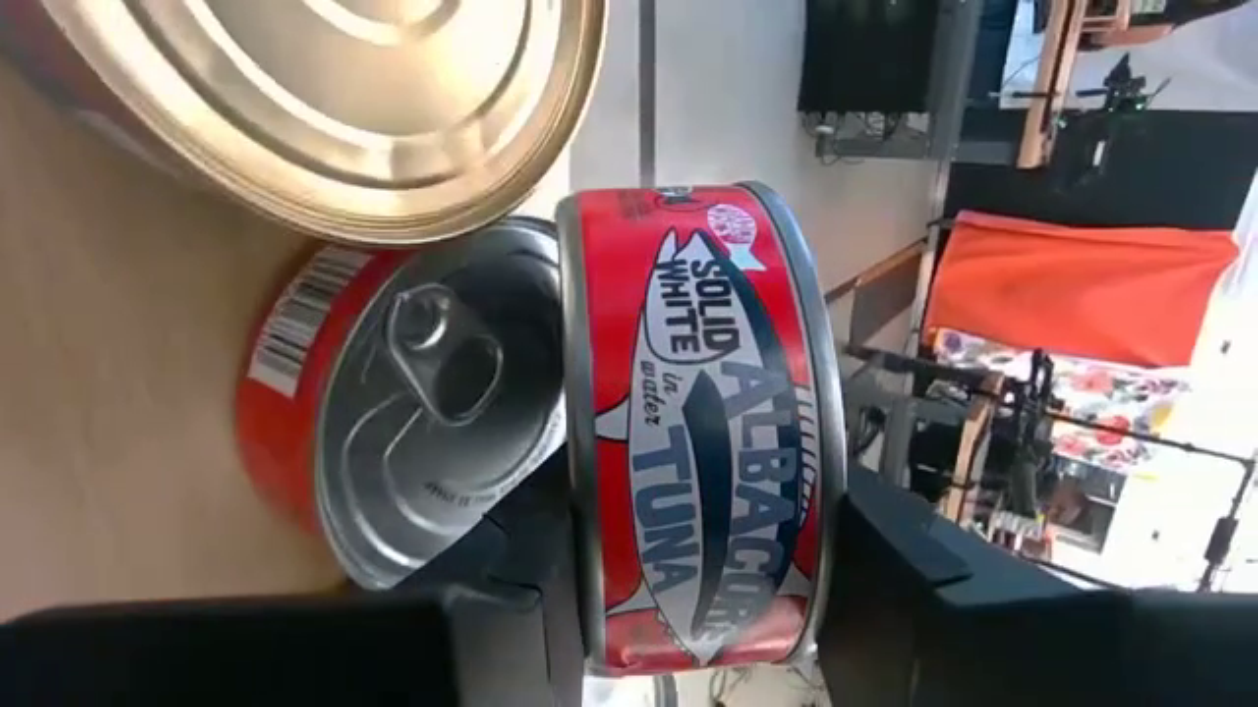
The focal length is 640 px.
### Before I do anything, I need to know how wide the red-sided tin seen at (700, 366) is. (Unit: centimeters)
3.3 cm

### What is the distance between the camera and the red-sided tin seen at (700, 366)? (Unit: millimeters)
78 mm

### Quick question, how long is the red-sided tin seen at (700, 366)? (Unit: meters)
0.066 m

